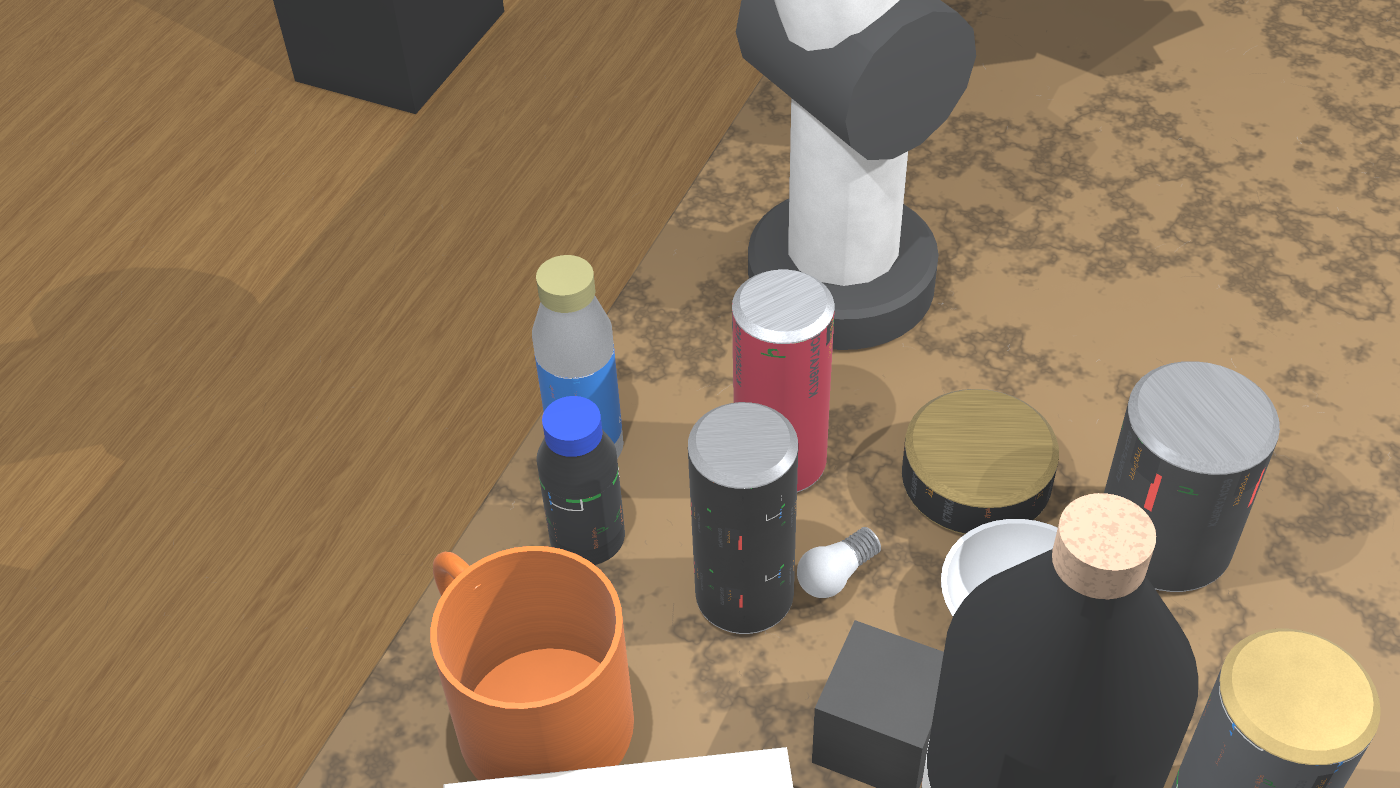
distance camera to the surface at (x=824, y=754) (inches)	30.6
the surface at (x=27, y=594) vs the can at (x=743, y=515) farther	surface at (x=27, y=594)
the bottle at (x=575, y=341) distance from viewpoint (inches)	33.0
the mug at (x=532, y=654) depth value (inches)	32.7
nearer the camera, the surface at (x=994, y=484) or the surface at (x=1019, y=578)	surface at (x=1019, y=578)
